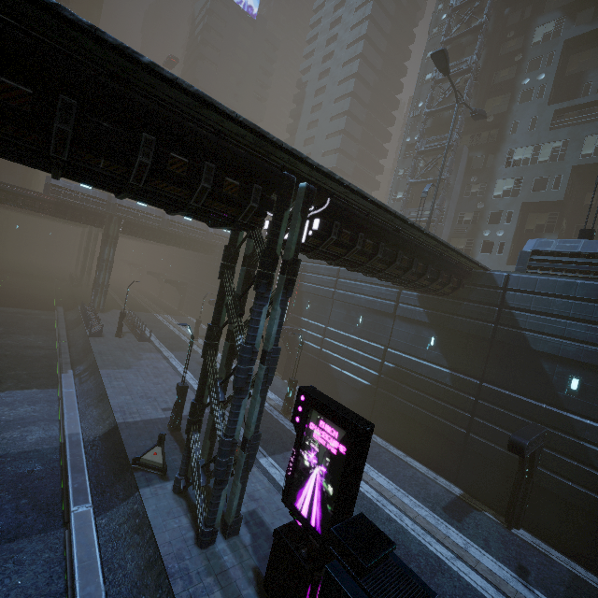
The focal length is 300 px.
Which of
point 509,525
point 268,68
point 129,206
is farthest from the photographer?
point 268,68

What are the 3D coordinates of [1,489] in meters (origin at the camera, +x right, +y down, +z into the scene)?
(-11.19, 7.15, 11.24)

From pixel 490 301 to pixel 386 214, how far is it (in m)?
9.55

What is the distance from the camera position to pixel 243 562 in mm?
9375

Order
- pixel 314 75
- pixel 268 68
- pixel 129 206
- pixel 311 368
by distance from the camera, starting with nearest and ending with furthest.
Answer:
pixel 311 368 < pixel 129 206 < pixel 314 75 < pixel 268 68

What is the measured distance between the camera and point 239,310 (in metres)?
9.84

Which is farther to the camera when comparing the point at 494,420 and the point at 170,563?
the point at 494,420

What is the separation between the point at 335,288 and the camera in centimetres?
2525

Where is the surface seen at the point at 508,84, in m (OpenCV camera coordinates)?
(21.33, -21.81, 30.41)

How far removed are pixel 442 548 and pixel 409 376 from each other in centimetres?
895

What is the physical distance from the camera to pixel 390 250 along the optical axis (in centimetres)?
1223

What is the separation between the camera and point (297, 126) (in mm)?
57438

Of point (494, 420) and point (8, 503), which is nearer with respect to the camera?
point (8, 503)

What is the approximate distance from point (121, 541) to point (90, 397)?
36.5 feet

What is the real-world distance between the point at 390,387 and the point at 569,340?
32.1 ft

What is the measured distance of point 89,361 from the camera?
23.0 meters

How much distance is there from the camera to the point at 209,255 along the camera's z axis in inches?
1797

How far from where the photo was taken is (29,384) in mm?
18938

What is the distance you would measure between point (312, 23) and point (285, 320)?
209 feet

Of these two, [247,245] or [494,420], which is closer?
[247,245]

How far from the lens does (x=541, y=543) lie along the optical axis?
44.0 feet

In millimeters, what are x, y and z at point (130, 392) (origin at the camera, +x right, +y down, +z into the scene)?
(-10462, 5825, 18547)

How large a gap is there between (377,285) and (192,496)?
1691 centimetres
